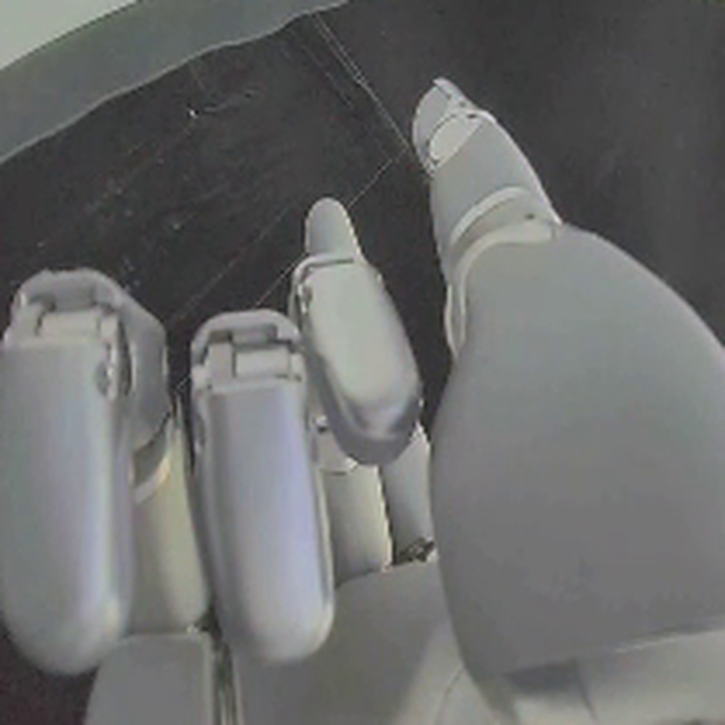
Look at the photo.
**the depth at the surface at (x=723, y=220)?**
699 mm

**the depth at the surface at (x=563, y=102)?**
759 mm

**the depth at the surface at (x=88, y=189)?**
682 mm

